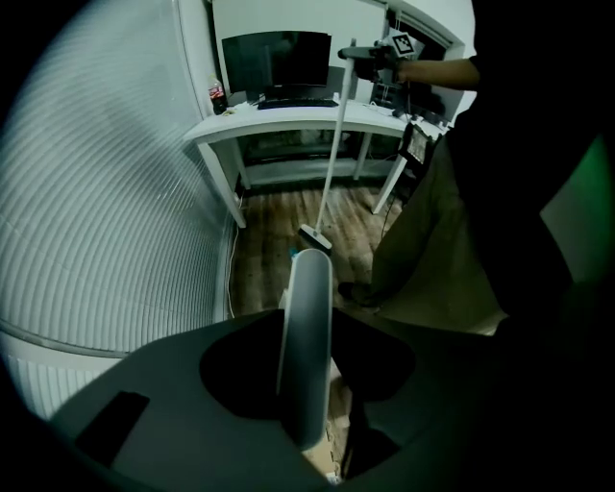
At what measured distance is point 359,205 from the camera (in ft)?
4.003

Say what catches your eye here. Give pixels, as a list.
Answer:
- broom [334, 145]

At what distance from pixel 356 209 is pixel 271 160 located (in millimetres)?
1055

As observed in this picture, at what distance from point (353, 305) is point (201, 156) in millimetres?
1258

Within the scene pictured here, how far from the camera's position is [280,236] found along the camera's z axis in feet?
3.377

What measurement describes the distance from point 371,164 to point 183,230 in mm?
1745

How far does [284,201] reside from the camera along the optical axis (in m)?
1.214

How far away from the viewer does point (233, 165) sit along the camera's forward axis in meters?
1.103

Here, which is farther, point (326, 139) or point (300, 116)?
point (326, 139)

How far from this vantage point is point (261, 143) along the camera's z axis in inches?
65.80

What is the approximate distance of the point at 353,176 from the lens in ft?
4.524

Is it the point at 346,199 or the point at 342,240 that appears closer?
the point at 342,240

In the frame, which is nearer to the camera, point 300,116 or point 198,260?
point 300,116

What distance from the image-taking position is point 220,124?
1.532 feet

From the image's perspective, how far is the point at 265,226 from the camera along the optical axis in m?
1.073

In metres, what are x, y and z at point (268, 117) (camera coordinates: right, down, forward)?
(-0.151, -0.517, 0.478)

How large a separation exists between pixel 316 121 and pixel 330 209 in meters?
0.729

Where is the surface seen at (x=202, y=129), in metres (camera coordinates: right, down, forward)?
(-0.457, -0.505, 0.461)
